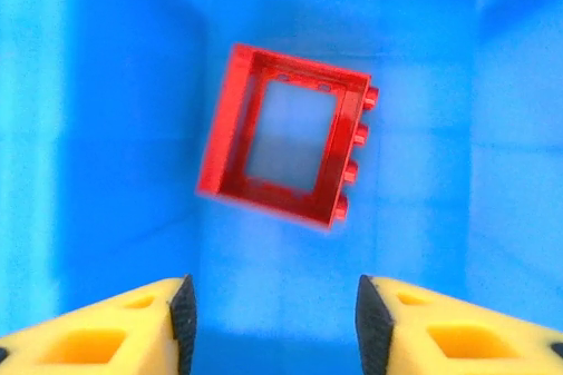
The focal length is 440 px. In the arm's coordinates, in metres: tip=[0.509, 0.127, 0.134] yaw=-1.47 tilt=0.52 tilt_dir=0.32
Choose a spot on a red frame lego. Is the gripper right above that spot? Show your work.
Red frame lego: at (254, 67)
Going straight down, the gripper lands at: (304, 220)
Offset right in the image ≈ -0.020 m
Offset up in the image ≈ 0.070 m
Image right, in the arm's axes = (cos(yaw), sin(yaw)) = (cos(-1.47), sin(-1.47)) = (0.101, -0.995)
Image up, in the arm's axes = (-sin(yaw), cos(yaw)) = (0.995, 0.101)
Move = offset right * image right + offset up * image up = -0.020 * (0.101, -0.995) + 0.070 * (0.995, 0.101) = (0.068, 0.027) m
Goal = tip + move = (0.509, 0.127) + (0.068, 0.027) = (0.577, 0.154) m
Length of the move = sqrt(0.068^2 + 0.027^2) = 0.073 m
Lined up (within 0.02 m)? 0.073 >= 0.02, so no
